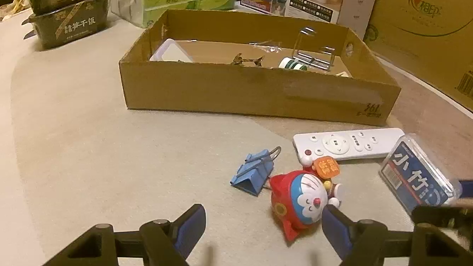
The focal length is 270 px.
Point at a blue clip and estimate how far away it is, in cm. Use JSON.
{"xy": [253, 173], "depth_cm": 22.7}
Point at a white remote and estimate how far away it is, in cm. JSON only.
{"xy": [375, 143], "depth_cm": 28.4}
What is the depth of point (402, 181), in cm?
23.9
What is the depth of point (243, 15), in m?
0.419
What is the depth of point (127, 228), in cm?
18.7
